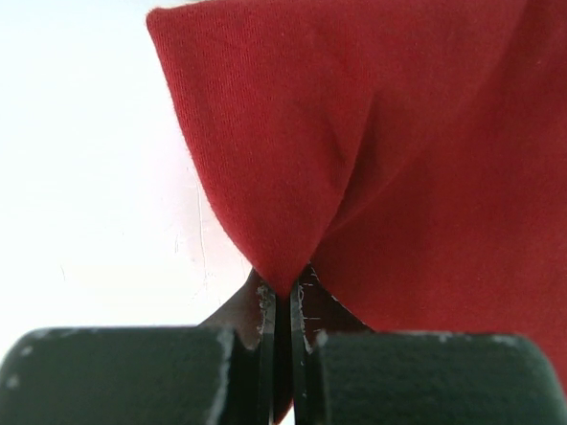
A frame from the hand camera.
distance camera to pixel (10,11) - 0.24 m
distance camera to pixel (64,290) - 0.26 m
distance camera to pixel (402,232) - 0.16 m
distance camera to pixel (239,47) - 0.11 m
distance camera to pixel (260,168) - 0.11 m
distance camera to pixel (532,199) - 0.17 m
